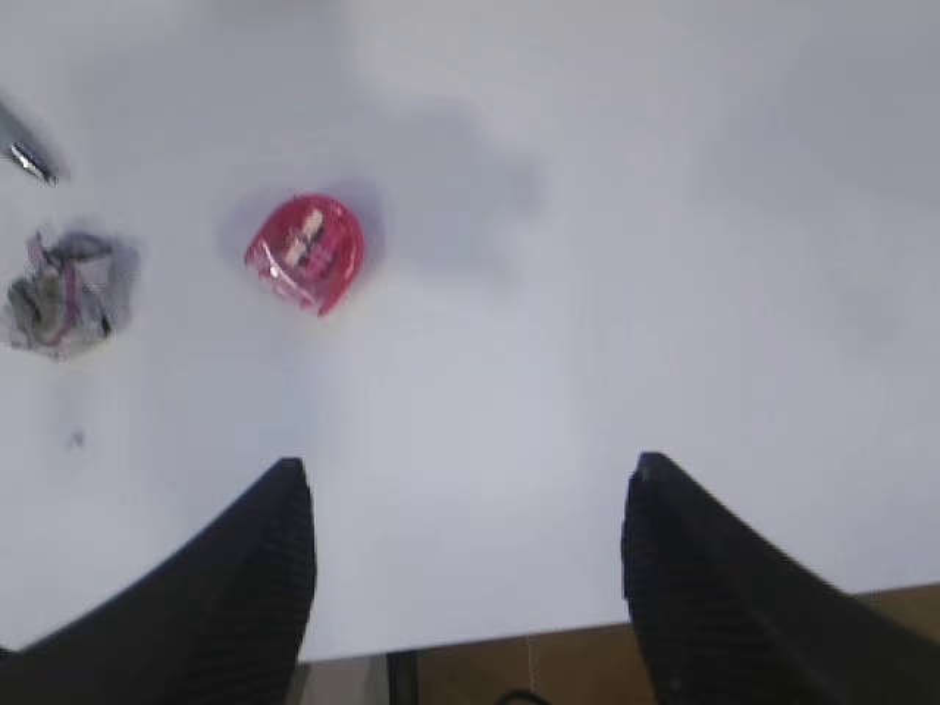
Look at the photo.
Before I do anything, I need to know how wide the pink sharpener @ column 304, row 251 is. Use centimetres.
Maybe 3.8 centimetres.
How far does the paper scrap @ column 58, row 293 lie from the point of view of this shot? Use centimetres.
Estimated at 25.2 centimetres.
